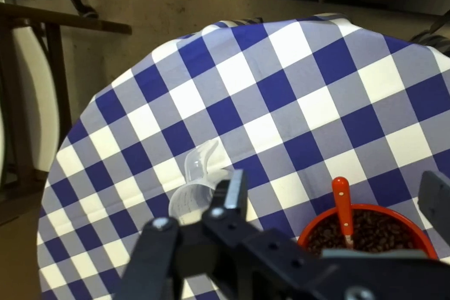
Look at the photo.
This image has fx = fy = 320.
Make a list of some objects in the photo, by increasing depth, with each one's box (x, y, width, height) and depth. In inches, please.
orange spoon: [332, 177, 22, 72]; 12.9 in
red bowl: [297, 204, 141, 55]; 13.7 in
clear plastic measuring cup: [168, 140, 62, 84]; 16.8 in

